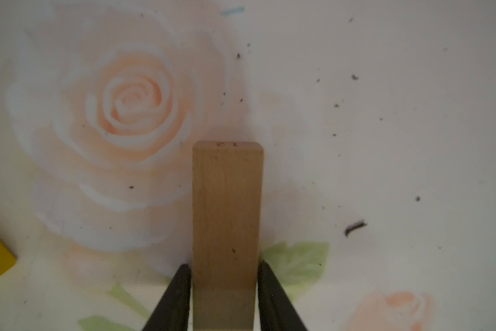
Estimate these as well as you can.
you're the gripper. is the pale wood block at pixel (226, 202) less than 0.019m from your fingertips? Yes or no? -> no
